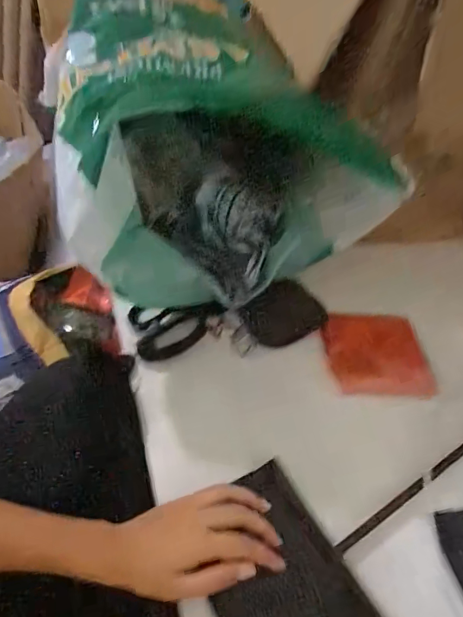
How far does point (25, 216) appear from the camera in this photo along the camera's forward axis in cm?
136.1

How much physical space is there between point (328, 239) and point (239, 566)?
0.344 meters

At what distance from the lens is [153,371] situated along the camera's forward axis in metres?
0.474

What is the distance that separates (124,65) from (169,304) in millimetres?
246

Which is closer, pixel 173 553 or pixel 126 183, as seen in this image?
pixel 173 553

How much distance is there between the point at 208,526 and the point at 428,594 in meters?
0.219

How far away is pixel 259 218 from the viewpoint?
0.514 meters

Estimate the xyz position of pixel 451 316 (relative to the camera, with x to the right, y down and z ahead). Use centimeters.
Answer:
(31.6, 1.5, 65.8)

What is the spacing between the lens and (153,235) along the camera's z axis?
0.475 m

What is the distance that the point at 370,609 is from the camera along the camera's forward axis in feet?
1.195

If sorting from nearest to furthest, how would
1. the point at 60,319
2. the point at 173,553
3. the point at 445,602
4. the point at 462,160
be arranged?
the point at 173,553 < the point at 445,602 < the point at 462,160 < the point at 60,319

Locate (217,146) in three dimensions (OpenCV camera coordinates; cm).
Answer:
(-1.9, -17.2, 46.5)

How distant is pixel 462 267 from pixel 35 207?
3.944ft

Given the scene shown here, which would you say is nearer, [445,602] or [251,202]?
[445,602]

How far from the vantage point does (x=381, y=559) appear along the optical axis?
1.282 feet

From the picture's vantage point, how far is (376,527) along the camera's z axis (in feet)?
1.333

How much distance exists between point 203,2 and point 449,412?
0.656 m

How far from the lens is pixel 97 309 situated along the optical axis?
0.890 meters

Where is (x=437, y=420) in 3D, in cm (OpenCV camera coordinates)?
(22.8, 12.9, 49.6)

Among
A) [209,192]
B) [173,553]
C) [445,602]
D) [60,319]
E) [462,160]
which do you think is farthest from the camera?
[60,319]

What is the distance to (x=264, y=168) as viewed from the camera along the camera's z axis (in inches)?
19.73

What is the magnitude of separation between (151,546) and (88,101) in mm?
388

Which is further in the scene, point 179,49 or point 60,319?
point 60,319
